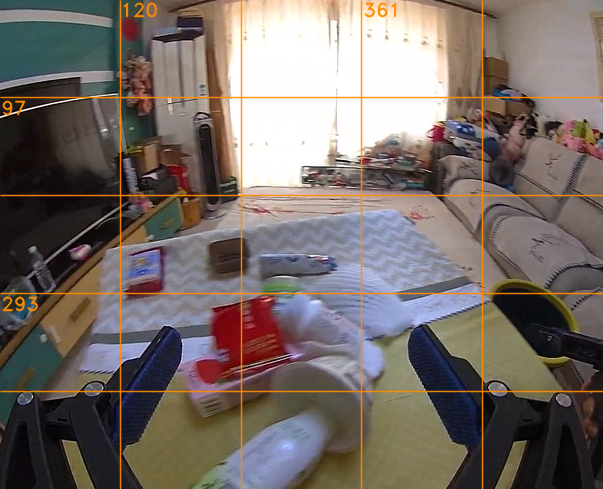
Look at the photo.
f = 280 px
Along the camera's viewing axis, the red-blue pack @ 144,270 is 40.1 cm out.
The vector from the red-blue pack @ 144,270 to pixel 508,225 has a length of 167.8 cm.
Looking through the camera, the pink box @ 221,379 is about 23.0 cm away.
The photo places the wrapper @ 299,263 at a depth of 43.4 cm.
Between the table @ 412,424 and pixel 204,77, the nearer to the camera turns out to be the table @ 412,424.
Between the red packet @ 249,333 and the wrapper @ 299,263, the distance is 19.2 cm.
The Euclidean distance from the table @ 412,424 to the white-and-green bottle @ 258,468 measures 15.6 cm.
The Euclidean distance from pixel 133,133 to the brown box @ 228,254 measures 227.6 cm.
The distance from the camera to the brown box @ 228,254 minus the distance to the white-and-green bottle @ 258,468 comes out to 30.5 cm.
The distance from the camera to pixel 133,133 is 199.8 cm.
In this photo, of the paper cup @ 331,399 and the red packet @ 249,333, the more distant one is the red packet.
